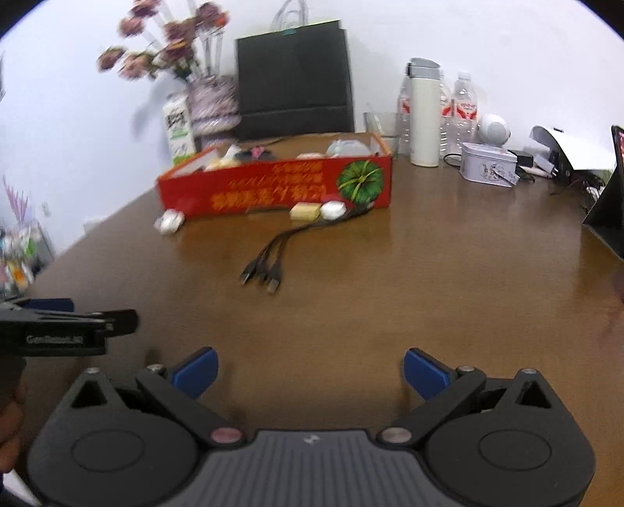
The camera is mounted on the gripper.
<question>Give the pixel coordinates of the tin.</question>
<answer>(488, 166)</answer>
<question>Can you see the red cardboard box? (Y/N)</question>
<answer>Y</answer>
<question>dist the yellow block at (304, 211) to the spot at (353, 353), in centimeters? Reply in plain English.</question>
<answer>Straight line: 20.8 cm.</answer>
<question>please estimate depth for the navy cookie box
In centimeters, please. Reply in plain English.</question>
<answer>The camera can't see the navy cookie box from here.</answer>
